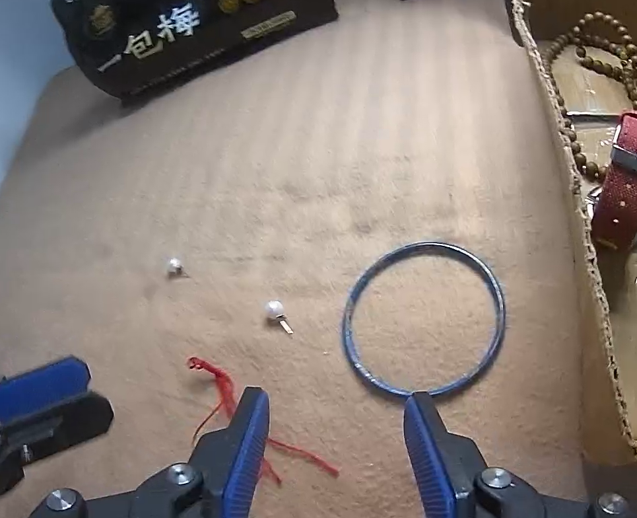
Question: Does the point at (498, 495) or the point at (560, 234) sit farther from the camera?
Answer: point at (560, 234)

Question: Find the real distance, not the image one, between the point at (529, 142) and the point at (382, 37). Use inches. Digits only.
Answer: 5.9

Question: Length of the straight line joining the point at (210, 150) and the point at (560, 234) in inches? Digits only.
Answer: 9.1

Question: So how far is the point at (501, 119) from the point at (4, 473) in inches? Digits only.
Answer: 10.9

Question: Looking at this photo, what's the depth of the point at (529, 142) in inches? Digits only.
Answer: 7.3

